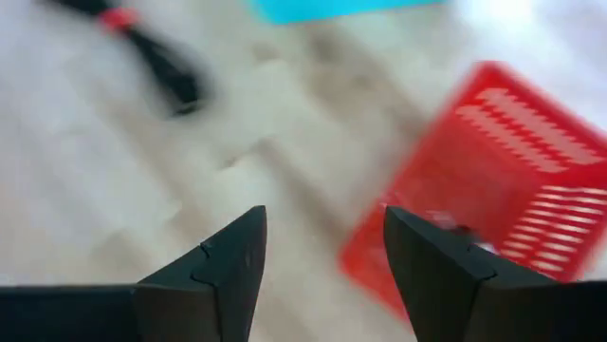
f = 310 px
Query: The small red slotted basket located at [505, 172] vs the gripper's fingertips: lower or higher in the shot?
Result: higher
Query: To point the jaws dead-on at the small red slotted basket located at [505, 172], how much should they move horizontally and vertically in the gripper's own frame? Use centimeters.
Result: right by 14.6; down by 3.0
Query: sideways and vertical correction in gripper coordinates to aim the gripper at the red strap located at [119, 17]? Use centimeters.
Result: left by 16.4; up by 8.5
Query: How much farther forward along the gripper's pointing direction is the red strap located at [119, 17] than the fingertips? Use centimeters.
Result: 18.6
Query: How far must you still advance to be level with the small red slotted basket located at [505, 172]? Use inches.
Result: 5.0
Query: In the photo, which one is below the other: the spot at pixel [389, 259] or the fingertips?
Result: the spot at pixel [389, 259]
